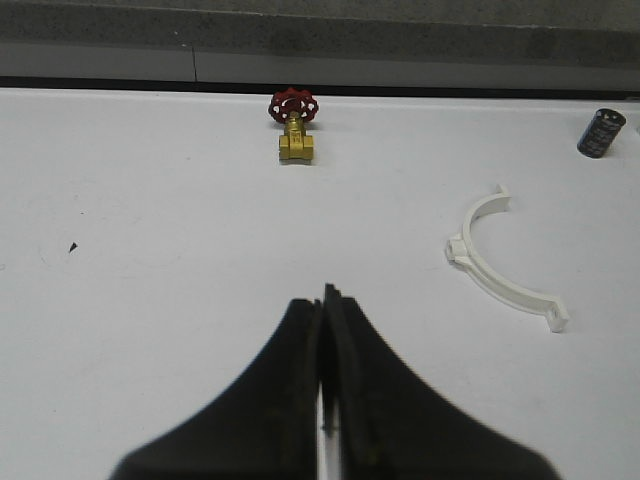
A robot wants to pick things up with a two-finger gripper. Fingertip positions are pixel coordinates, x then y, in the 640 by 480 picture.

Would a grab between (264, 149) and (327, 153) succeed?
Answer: Yes

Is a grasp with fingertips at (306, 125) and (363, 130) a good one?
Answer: No

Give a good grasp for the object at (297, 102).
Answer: [[273, 130], [314, 130]]

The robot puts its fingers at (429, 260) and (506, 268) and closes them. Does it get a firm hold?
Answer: Yes

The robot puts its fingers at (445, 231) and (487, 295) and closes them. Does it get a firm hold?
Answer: No

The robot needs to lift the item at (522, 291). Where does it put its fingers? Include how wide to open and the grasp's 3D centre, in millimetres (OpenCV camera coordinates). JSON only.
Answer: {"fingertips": [[436, 252], [481, 251]], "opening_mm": 40, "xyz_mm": [119, 30, 425]}

